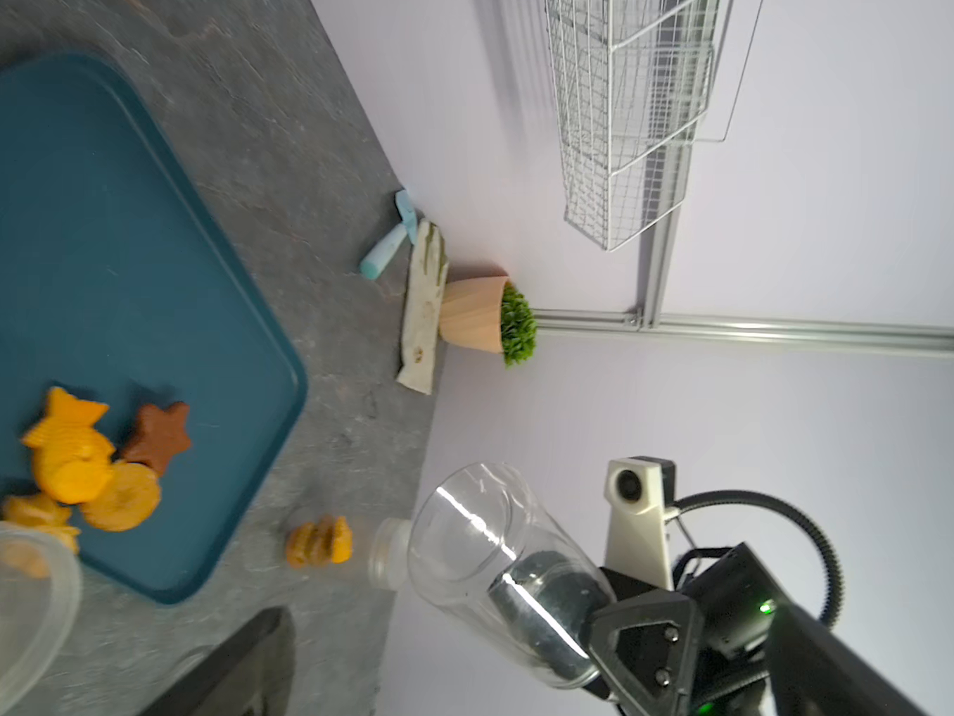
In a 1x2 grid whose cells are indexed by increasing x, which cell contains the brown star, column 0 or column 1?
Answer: column 0
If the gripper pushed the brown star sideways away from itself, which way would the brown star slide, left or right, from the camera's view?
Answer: left
